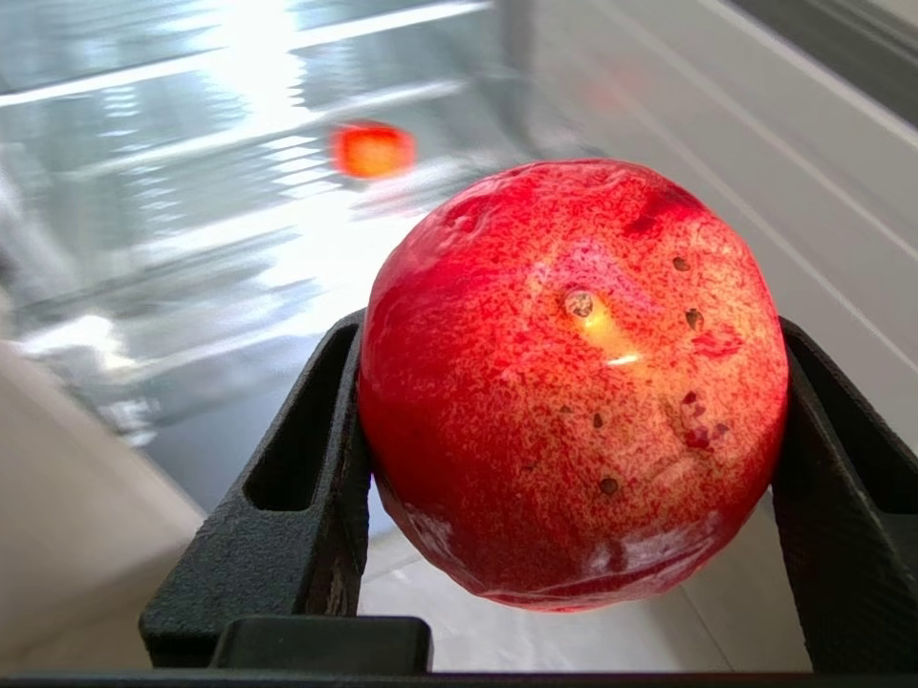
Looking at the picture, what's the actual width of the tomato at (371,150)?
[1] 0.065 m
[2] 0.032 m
[1] 0.065 m
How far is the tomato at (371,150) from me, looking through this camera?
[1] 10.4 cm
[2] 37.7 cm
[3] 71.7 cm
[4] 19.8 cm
[3] 71.7 cm
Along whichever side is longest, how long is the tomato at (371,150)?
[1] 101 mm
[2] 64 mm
[1] 101 mm
